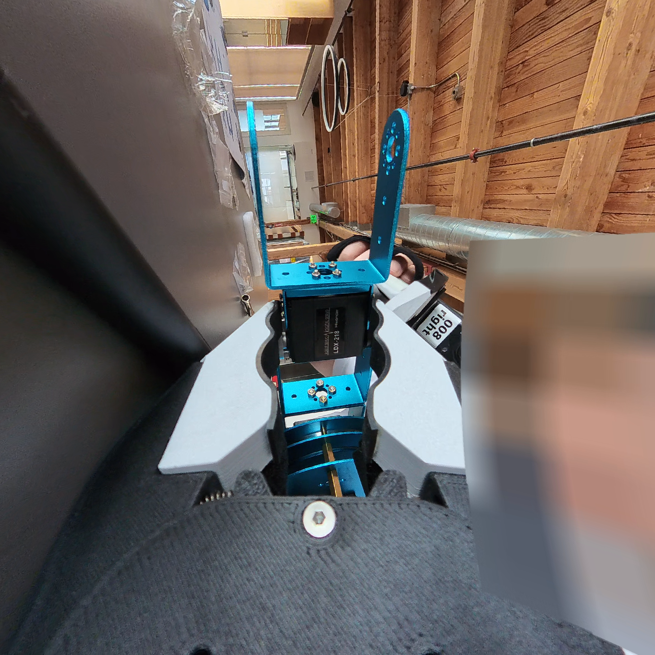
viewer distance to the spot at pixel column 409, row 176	13 feet
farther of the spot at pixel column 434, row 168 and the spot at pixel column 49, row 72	the spot at pixel column 434, row 168
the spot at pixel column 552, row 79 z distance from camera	7 feet
